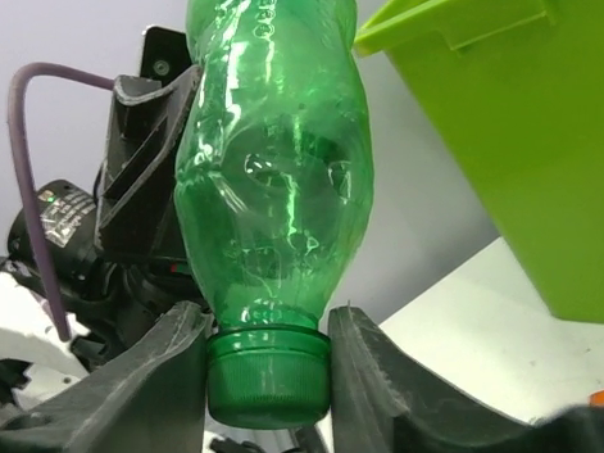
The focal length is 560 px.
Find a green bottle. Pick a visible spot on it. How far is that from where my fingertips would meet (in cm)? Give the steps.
Where the fingertips would meet: pixel (269, 316), depth ≈ 14.9 cm
Green bottle: pixel (275, 175), depth ≈ 13.5 cm
Ahead = object depth - fingertip depth = 13.5 - 14.9 = -1.4 cm
Right of the fingertips ≈ 0.2 cm
Down from the fingertips ≈ -3.6 cm
Total distance = sqrt(ahead^2 + right^2 + down^2) = sqrt((-1.4)^2 + 0.2^2 + (-3.6)^2) = 3.9 cm
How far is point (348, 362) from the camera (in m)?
0.106
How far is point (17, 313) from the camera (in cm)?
43.6
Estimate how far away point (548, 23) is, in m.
0.377
